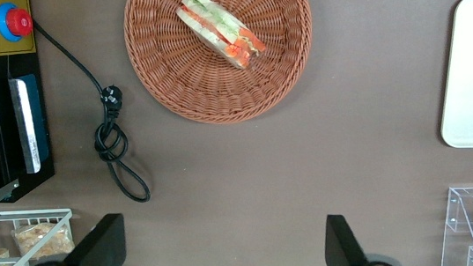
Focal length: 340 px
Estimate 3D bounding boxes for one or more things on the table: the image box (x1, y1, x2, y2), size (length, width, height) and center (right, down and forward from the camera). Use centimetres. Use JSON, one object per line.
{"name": "black power cord", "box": [33, 20, 151, 203], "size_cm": [36.1, 9.1, 3.2], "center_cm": [-23.8, -4.3, 61.5]}

